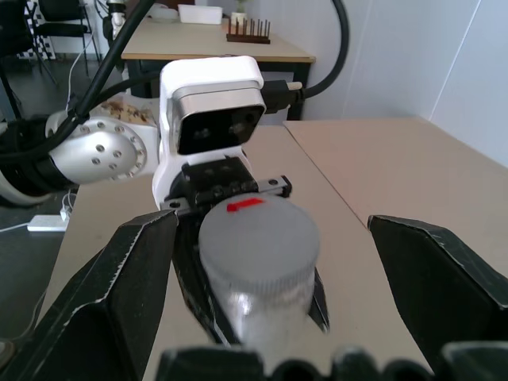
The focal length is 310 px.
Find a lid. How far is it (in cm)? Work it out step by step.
Location: (258, 240)
Edges: (199, 243), (318, 243)
Size in pixels = 318 - 199 = 119 px
Physical size: about 4.6 cm
Distance = focal length * physical size / size in pixels = 310 * 4.6 / 119 = 12.0 cm
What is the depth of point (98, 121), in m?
0.211
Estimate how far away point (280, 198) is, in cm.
14.6
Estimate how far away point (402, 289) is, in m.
0.083
